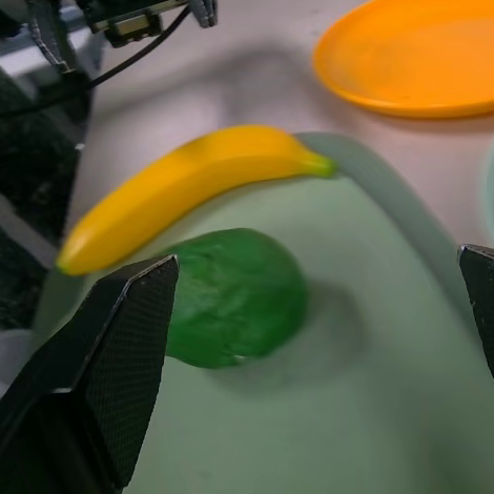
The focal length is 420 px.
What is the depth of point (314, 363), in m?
0.173
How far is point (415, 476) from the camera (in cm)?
13.5
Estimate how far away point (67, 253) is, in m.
0.219
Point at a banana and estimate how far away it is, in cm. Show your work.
Pixel: (229, 158)
Edges: (67, 237), (297, 142)
Apparent span = sqrt((297 - 67)^2 + (237 - 142)^2) = 249 px
Actual span: about 13.8 cm
Distance from the camera = focal length * actual span / apparent span = 420 * 13.8 / 249 = 23.3 cm
